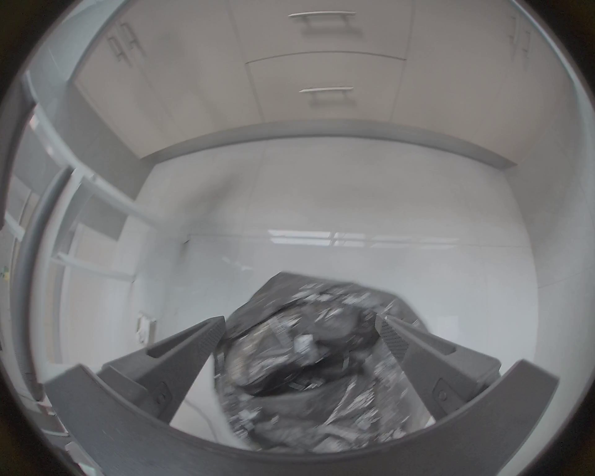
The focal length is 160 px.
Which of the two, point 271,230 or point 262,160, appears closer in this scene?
point 271,230

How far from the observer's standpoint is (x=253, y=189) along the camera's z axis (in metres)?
0.534

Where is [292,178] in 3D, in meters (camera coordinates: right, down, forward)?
(-0.017, -0.204, 0.528)

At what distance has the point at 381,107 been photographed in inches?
15.40

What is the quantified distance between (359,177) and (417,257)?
0.308 metres

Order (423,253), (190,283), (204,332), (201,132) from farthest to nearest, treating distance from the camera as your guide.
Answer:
(201,132), (190,283), (423,253), (204,332)

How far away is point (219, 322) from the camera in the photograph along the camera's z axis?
3.25 inches

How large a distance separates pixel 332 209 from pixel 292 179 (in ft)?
0.573

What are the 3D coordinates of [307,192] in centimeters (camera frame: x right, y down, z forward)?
(3.2, -14.5, 49.9)

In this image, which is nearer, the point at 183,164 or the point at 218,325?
the point at 218,325

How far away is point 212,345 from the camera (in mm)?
73

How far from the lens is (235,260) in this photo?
446 mm

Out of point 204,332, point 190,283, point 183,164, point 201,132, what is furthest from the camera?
point 183,164

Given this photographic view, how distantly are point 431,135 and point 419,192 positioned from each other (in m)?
0.292

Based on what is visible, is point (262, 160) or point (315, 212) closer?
point (315, 212)

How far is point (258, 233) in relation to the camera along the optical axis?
0.468 metres

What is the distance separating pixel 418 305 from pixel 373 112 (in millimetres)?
598

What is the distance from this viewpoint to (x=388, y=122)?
44.1 cm

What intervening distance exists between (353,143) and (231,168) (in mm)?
501

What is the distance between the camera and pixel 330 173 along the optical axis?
516mm

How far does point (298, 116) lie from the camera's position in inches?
18.63

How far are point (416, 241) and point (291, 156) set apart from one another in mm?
513

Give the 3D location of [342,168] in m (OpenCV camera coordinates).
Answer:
(0.155, -0.242, 0.519)
